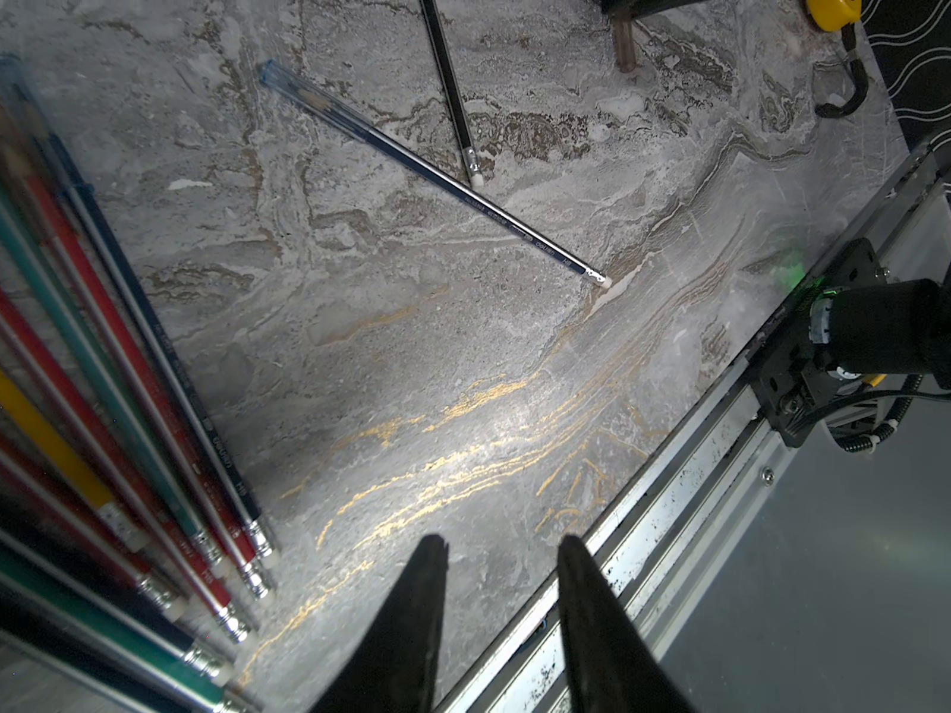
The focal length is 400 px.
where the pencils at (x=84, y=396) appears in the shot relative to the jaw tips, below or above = above
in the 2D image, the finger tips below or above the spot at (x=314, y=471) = below
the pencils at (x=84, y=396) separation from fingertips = 0.16 m
